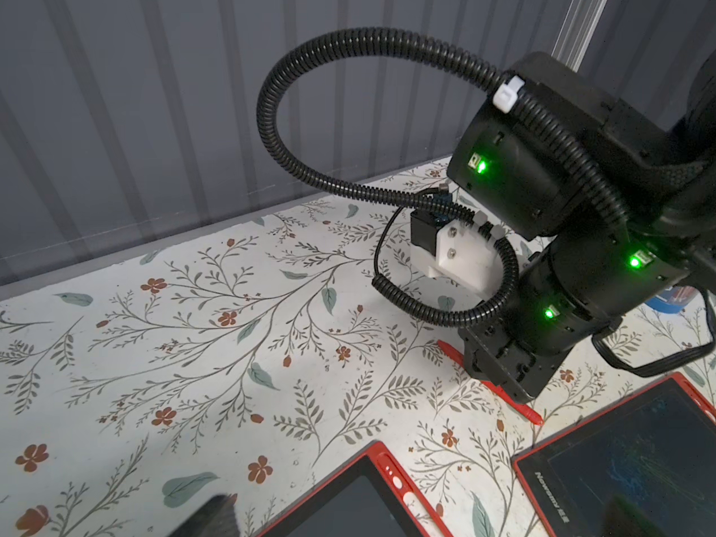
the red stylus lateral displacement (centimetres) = right by 10.5
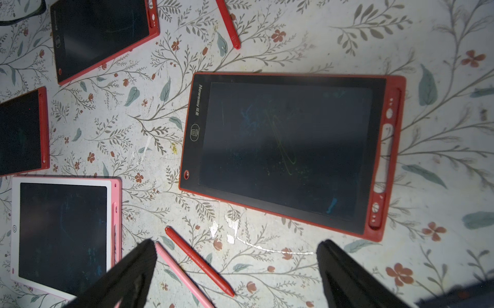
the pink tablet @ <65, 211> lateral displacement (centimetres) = left by 29.1
